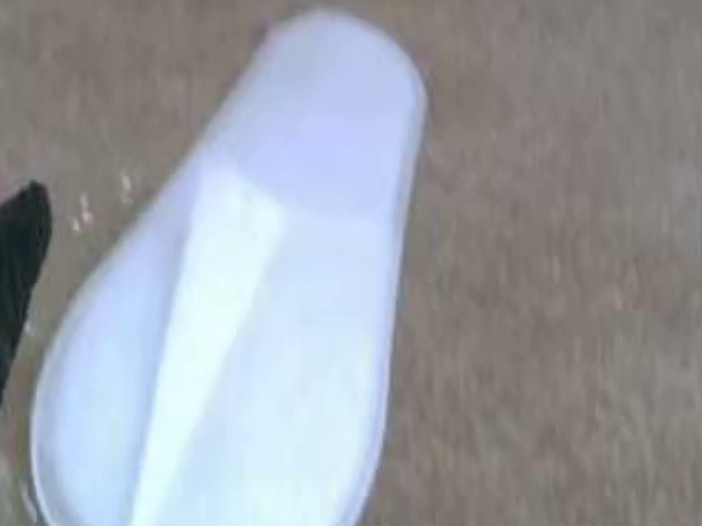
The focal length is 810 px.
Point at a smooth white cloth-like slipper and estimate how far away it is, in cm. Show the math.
Pixel: (250, 335)
Edge pixels: (100, 263), (389, 363)
Apparent size = √((389 − 100)² + (363 − 263)²) = 306 px
True size ≈ 11.1 cm
Depth = focal length × true size / apparent size = 810 × 11.1 / 306 = 29.4 cm
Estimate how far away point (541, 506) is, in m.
0.285
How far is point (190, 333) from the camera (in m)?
0.281
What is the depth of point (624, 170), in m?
0.430
